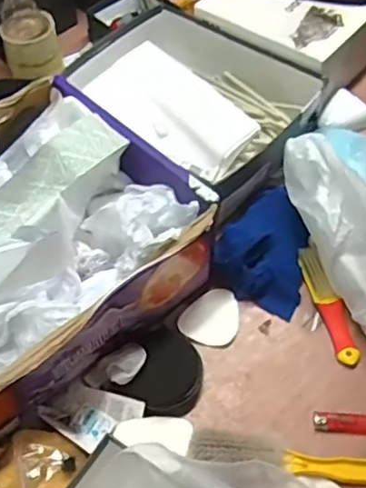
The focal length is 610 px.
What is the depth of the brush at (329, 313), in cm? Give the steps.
Edge pixels: (304, 248), (355, 367)
Physical size across the view ≈ 15.4 cm
Apparent size = sqrt((355 - 304)^2 + (367 - 248)^2) = 129 px
Distance from the camera = focal length * physical size / apparent size = 610 * 15.4 / 129 = 72.8 cm
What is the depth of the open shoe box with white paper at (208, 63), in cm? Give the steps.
Edge pixels: (118, 31), (275, 182)
Physical size across the view ≈ 31.1 cm
Apparent size = sqrt((275 - 118)^2 + (182 - 31)^2) = 218 px
Distance from the camera = focal length * physical size / apparent size = 610 * 31.1 / 218 = 87.0 cm
